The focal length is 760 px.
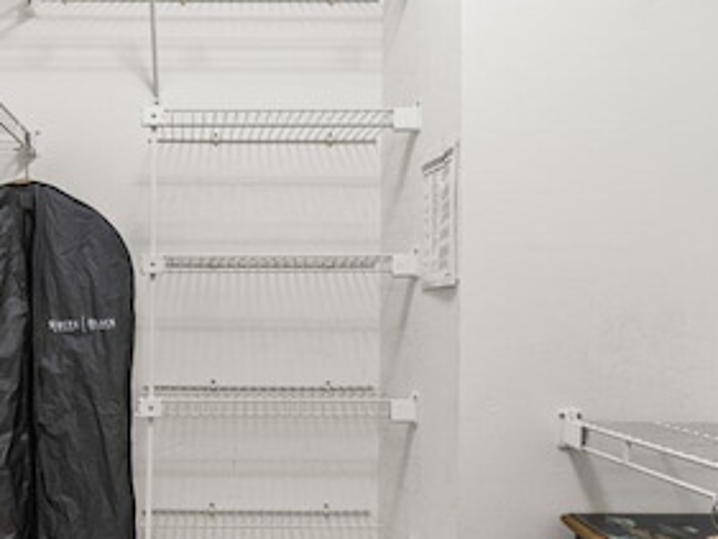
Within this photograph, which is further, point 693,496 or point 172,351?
point 172,351

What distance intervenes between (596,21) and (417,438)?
1.06 metres

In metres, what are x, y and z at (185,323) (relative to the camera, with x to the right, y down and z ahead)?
(-0.54, 0.17, 2.30)

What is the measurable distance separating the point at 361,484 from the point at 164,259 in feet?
3.03

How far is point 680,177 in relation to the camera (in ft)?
5.79

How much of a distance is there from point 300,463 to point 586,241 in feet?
3.65

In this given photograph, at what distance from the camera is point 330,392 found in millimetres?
2338

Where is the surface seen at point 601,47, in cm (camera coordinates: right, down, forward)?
(51, -47, 175)

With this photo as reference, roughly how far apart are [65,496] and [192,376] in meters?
0.51

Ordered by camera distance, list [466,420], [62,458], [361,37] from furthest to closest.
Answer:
[361,37] → [62,458] → [466,420]

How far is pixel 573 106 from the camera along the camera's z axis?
1.74 metres

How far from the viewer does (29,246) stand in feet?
6.87

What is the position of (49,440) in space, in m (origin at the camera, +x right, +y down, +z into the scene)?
(-0.88, 0.49, 2.04)

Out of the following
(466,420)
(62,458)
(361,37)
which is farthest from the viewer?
(361,37)

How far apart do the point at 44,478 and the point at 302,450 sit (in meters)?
0.77

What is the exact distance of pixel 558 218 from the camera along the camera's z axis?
1.72 meters

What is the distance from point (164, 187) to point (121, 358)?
0.55 metres

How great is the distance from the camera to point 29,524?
2.03 meters

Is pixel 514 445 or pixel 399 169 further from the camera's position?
pixel 399 169

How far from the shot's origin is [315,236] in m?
2.38

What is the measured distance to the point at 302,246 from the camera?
2375mm

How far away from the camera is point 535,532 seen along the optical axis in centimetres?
167
